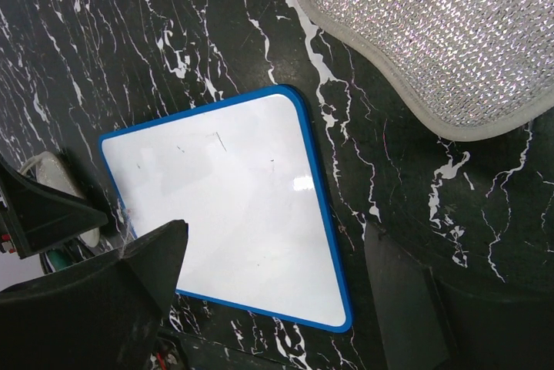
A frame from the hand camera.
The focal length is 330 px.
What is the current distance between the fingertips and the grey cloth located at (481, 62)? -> The gap is 0.121 m.
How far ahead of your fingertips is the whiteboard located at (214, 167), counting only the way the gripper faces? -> Estimated 0.127 m.
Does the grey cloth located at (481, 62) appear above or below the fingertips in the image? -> The grey cloth located at (481, 62) appears above the fingertips in the image.
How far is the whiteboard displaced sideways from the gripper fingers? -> Close to 0.060 m left.
